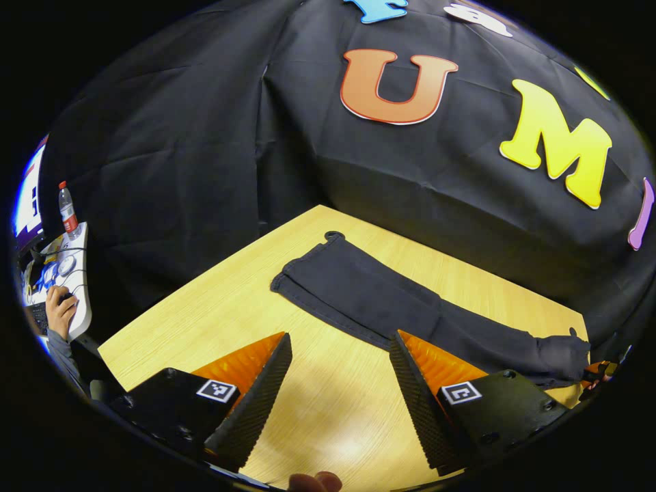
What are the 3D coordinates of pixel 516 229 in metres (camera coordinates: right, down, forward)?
(0.456, -0.048, 0.384)

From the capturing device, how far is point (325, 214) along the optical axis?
62.3 cm

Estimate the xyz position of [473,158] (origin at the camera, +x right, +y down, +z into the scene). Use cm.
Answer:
(31.6, -22.6, 37.0)

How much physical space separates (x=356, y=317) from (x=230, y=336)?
8.11 inches

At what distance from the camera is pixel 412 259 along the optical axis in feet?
1.658

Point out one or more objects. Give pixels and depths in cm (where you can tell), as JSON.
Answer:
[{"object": "desk", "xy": [80, 273]}, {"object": "bottle", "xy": [67, 209]}, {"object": "cuffs", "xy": [305, 270], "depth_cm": 40.1}, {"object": "jeans", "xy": [391, 307], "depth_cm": 35.4}]

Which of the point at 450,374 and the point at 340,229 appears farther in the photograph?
the point at 340,229

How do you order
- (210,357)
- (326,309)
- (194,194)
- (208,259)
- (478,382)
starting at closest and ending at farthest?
(478,382), (210,357), (326,309), (194,194), (208,259)

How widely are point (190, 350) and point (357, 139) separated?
1.977 feet

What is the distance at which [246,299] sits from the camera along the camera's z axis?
1.165 feet

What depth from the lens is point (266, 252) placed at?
46.5 cm

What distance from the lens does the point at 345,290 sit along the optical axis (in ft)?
1.249

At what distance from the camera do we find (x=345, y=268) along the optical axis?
0.423 meters

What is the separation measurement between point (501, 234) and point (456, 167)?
223 mm

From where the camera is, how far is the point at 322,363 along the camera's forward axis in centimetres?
27.2

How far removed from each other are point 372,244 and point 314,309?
0.867ft

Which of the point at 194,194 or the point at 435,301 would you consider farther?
the point at 194,194

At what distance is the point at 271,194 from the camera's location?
0.706 m
